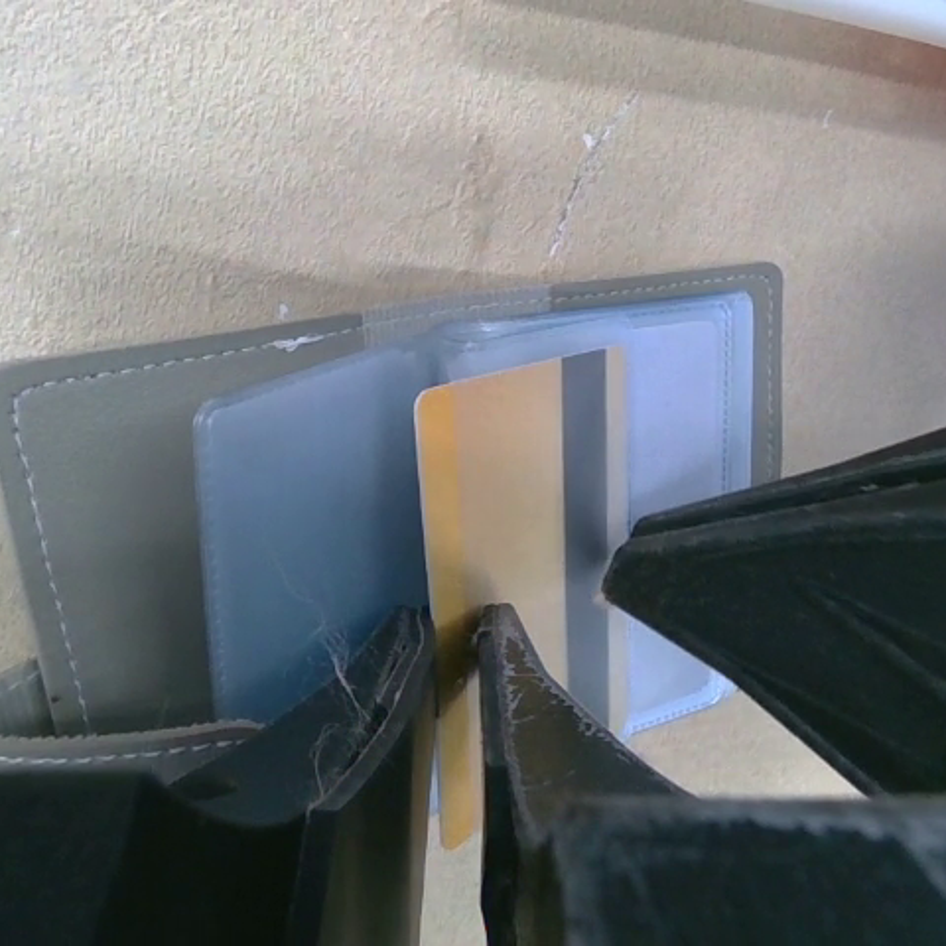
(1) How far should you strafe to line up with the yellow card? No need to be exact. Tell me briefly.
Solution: Something like 11 millimeters to the right.
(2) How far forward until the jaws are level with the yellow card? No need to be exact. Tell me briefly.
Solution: 23 millimeters from the fingertips.
